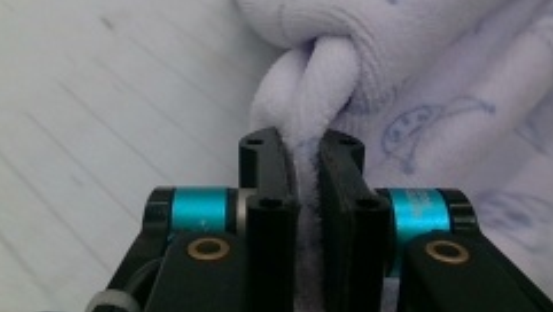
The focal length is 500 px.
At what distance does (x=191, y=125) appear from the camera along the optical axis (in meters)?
0.207

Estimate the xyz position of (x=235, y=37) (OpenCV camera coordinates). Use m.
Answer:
(-0.020, -0.056, 0.232)

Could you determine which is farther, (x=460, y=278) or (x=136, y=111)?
(x=136, y=111)

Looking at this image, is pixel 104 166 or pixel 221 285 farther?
pixel 104 166

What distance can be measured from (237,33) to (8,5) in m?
0.121

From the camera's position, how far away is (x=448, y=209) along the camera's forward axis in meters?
0.084

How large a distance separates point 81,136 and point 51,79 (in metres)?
0.038

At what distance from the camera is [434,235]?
0.076 m

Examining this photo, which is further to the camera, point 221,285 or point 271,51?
point 271,51

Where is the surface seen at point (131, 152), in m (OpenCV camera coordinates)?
(-0.059, -0.001, 0.200)

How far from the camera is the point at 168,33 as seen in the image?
23.5cm

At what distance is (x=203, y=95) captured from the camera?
215 mm

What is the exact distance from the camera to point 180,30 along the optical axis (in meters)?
0.235

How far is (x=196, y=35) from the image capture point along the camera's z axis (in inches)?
9.18

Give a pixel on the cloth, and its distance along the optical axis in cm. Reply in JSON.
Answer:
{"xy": [473, 10], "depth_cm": 15.4}

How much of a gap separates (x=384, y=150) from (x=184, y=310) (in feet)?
0.356

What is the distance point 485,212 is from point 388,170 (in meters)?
0.053

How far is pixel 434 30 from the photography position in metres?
0.144
